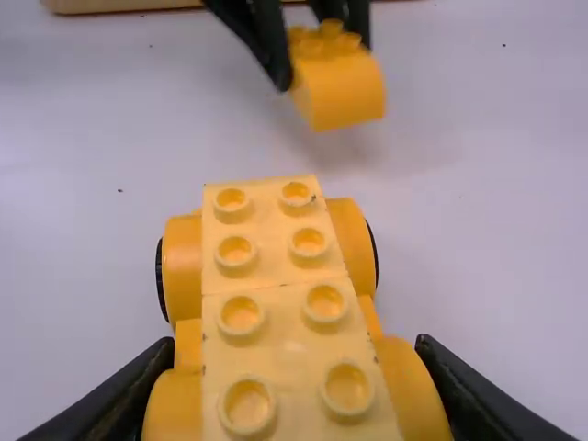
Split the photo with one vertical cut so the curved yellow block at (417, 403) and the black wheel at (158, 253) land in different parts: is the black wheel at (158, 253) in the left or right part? Left
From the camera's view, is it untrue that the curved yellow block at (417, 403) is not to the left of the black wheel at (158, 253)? No
